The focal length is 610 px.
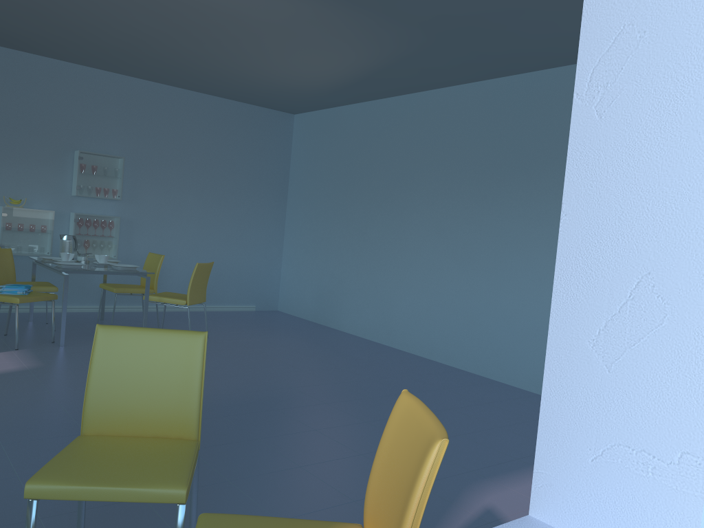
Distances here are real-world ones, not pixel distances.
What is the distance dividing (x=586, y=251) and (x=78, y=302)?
6403 millimetres

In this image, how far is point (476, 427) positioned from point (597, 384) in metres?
2.97

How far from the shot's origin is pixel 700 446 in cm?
63

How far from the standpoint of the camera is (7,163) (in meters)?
5.80

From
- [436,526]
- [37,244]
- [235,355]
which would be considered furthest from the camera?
[37,244]

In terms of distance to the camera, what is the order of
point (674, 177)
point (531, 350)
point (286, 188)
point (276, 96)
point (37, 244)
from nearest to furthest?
point (674, 177), point (531, 350), point (37, 244), point (276, 96), point (286, 188)

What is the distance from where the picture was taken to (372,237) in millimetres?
6260

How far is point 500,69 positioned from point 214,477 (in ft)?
12.8

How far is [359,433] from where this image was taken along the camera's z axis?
326 cm

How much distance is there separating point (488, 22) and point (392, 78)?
1.69m

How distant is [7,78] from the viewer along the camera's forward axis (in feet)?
18.8

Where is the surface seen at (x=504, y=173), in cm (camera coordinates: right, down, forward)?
(125, -74, 498)

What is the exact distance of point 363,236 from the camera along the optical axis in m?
6.40

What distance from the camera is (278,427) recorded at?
3.23m

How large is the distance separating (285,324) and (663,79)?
20.4 ft

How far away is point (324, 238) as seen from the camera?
7.00 m

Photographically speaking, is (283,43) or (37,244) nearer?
(283,43)

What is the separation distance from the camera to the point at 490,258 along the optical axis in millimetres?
4963

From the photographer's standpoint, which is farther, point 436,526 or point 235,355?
point 235,355

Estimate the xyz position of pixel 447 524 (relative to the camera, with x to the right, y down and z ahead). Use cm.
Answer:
(36, 98, 229)

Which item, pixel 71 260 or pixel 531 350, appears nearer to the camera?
pixel 531 350

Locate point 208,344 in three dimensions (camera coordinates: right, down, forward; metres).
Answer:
(-1.23, 0.69, 5.24)

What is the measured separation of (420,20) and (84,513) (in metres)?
3.44
